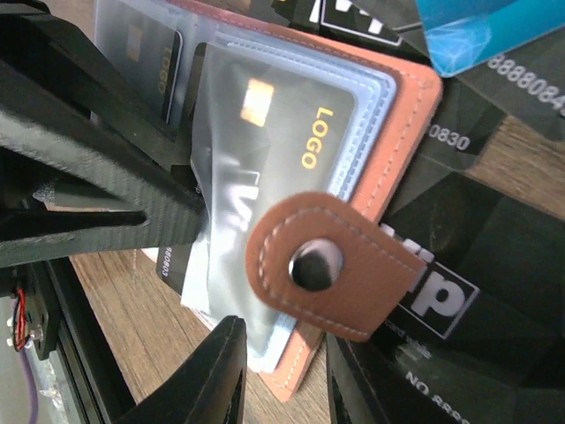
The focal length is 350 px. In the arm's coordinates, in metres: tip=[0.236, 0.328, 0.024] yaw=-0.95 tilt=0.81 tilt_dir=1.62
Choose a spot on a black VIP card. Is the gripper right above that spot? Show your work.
Black VIP card: pixel (523, 79)
Where the gripper would land: (302, 329)
Offset right in the picture ≈ 0.052 m
Offset up in the picture ≈ 0.061 m
Picture right, in the arm's axes = (cos(yaw), sin(yaw)) = (cos(-0.95), sin(-0.95)) = (0.582, -0.813)
Picture up, in the arm's axes = (-sin(yaw), cos(yaw)) = (0.813, 0.582)
Move = offset right × picture right + offset up × picture up = 0.052 × (0.582, -0.813) + 0.061 × (0.813, 0.582) = (0.080, -0.007) m
Target = tip + move = (0.236, 0.328) + (0.080, -0.007) = (0.316, 0.321) m
Distance to move = √(0.080² + (-0.007)²) = 0.080 m
Lined up (within 0.02 m)? 0.080 ≥ 0.02, so no
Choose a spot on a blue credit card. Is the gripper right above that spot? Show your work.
Blue credit card: pixel (468, 33)
Where the gripper would land: (302, 329)
Offset right in the picture ≈ 0.043 m
Offset up in the picture ≈ 0.072 m
Picture right, in the arm's axes = (cos(yaw), sin(yaw)) = (cos(-0.95), sin(-0.95)) = (0.582, -0.813)
Picture up, in the arm's axes = (-sin(yaw), cos(yaw)) = (0.813, 0.582)
Move = offset right × picture right + offset up × picture up = 0.043 × (0.582, -0.813) + 0.072 × (0.813, 0.582) = (0.084, 0.007) m
Target = tip + move = (0.236, 0.328) + (0.084, 0.007) = (0.320, 0.335) m
Distance to move = √(0.084² + 0.007²) = 0.084 m
Lined up (within 0.02 m)? 0.084 ≥ 0.02, so no
